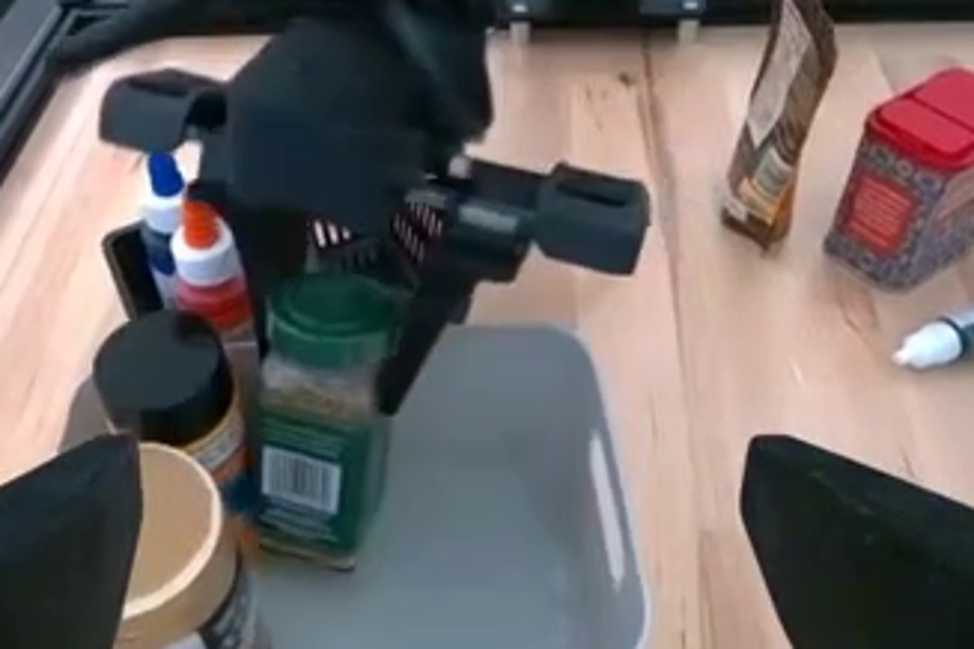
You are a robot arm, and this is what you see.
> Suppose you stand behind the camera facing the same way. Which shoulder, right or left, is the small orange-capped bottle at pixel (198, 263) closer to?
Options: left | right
left
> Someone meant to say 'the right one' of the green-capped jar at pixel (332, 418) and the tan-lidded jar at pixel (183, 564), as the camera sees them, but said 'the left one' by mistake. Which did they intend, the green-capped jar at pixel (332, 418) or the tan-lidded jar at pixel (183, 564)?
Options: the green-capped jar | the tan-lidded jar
the green-capped jar
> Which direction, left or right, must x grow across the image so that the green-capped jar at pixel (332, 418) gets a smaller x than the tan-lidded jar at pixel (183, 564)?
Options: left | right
left
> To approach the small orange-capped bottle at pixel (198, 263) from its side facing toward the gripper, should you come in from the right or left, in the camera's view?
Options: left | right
right
